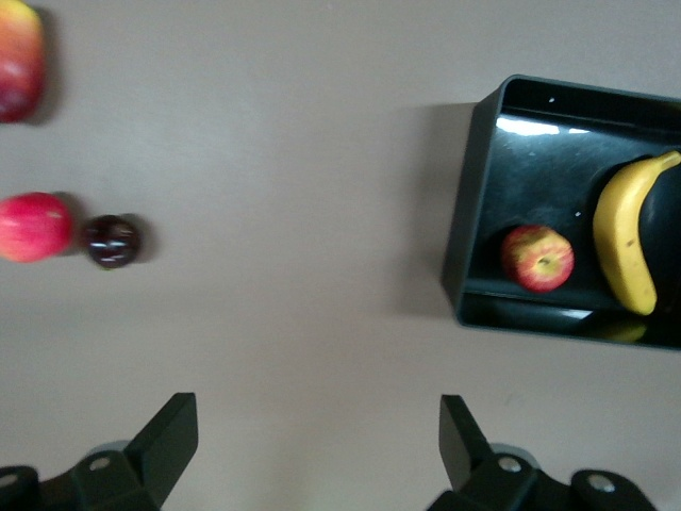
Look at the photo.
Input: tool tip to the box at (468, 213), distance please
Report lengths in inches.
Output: 12.1
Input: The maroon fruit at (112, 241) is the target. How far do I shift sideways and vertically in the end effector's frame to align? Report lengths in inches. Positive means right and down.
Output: -9.5, -2.3
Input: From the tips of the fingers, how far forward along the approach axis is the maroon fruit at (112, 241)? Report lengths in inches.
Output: 11.2
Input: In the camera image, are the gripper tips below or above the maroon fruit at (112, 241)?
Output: below
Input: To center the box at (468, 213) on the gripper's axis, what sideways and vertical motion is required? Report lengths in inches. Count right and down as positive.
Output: 5.3, -3.4
